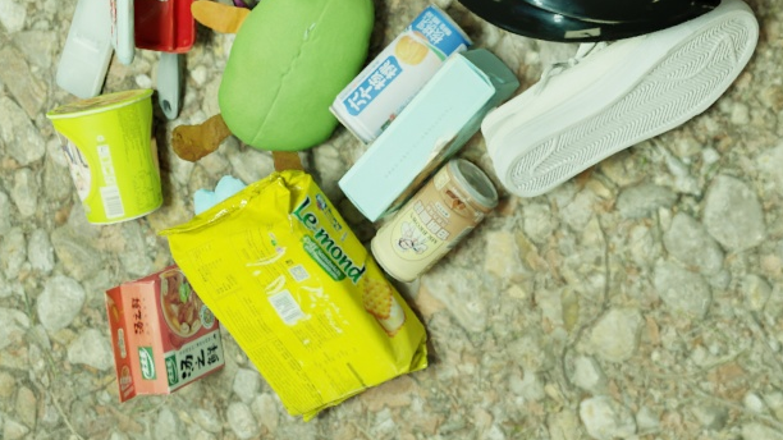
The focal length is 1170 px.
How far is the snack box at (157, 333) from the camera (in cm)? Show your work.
Endpoints: (155, 272), (174, 390)
Real size ≈ 11.9 cm
Size in the image = sqrt((174 - 155)^2 + (390 - 272)^2) = 120 px
Distance = focal length * real size / size in the image = 1170 * 11.9 / 120 = 116.0 cm
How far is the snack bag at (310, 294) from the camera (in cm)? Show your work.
Endpoints: (227, 199), (370, 388)
Real size ≈ 22.1 cm
Size in the image = sqrt((370 - 227)^2 + (388 - 199)^2) = 237 px
Distance = focal length * real size / size in the image = 1170 * 22.1 / 237 = 109.1 cm
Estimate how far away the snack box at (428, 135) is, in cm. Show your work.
Endpoints: (499, 59), (355, 208)
Real size ≈ 18.6 cm
Size in the image = sqrt((499 - 355)^2 + (208 - 59)^2) = 207 px
Distance = focal length * real size / size in the image = 1170 * 18.6 / 207 = 105.1 cm
